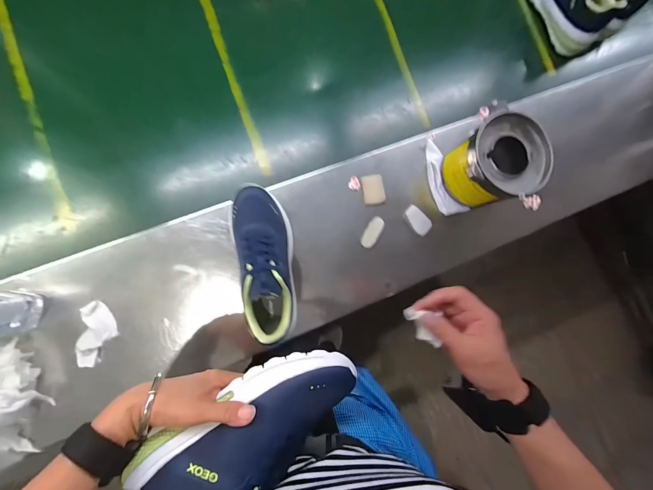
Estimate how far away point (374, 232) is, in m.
0.53
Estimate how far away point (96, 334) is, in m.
0.44
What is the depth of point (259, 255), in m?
0.40
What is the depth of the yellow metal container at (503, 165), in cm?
51.0
